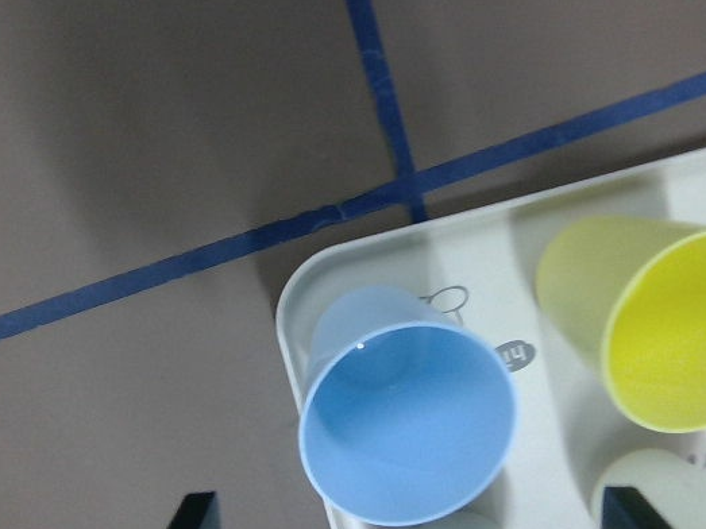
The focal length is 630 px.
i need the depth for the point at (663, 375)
~9.7 inches
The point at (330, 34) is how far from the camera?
~9.9 inches
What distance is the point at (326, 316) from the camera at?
~10.7 inches
